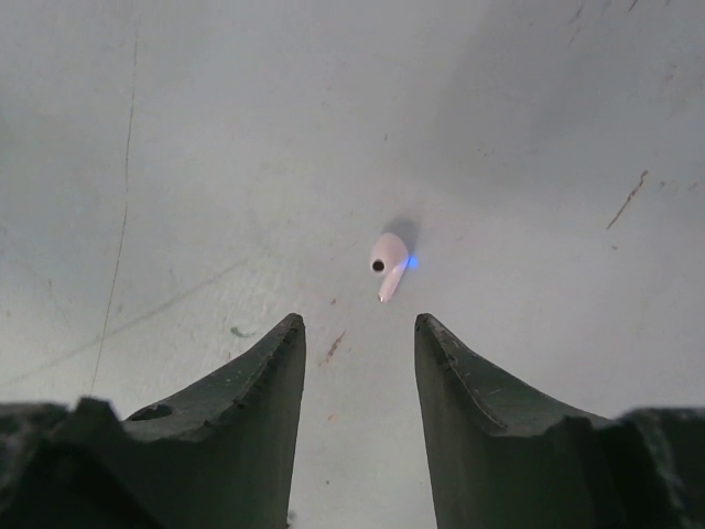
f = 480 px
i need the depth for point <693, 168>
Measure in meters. 0.174m
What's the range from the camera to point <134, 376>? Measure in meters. 0.256m
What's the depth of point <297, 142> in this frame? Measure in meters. 0.196m
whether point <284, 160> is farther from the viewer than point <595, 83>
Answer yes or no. Yes
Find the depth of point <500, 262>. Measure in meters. 0.199m
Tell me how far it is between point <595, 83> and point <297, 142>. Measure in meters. 0.115m
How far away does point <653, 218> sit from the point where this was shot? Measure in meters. 0.182m
